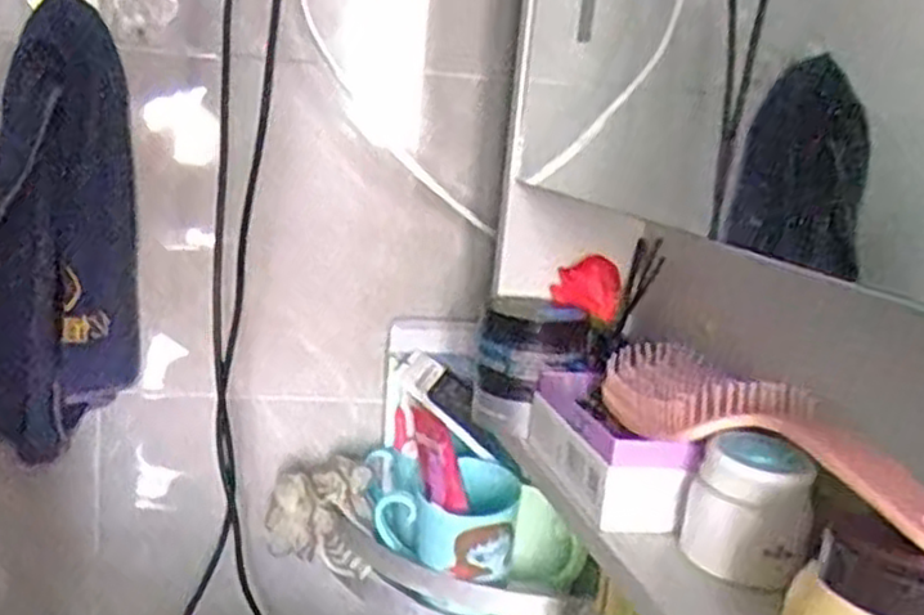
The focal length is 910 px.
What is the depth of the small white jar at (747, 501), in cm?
44.5
